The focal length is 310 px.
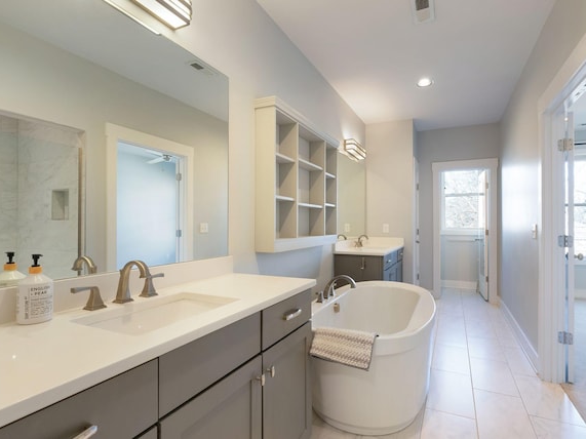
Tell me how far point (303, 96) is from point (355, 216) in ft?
6.09

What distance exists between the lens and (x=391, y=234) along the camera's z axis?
432 centimetres

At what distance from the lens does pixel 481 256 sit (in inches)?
190

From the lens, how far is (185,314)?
1301 millimetres

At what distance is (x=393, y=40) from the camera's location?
2404 mm

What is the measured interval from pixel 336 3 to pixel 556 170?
6.29 ft

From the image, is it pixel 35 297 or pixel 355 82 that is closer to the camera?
pixel 35 297

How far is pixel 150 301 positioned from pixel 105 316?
174mm

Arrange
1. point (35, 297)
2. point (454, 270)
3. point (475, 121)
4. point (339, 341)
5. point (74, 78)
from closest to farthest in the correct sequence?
point (35, 297), point (74, 78), point (339, 341), point (475, 121), point (454, 270)

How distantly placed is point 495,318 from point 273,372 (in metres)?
3.57

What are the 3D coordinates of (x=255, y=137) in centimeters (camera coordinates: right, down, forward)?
(-24, -52, 200)

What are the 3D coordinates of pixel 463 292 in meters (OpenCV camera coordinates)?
(2.79, 1.20, 5.00)

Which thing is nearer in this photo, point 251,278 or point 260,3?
point 251,278

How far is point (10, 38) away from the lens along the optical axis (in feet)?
3.14

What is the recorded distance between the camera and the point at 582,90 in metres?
1.78

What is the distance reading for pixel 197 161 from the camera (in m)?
1.60

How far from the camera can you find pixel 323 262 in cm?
304

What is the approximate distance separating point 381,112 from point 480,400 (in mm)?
3270

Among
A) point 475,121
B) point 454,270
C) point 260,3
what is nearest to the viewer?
point 260,3

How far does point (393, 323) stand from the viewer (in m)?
2.78

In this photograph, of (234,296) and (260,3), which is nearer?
(234,296)

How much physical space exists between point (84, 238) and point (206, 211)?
1.97 feet

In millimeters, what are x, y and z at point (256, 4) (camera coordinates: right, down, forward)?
(-233, -1382, 2027)
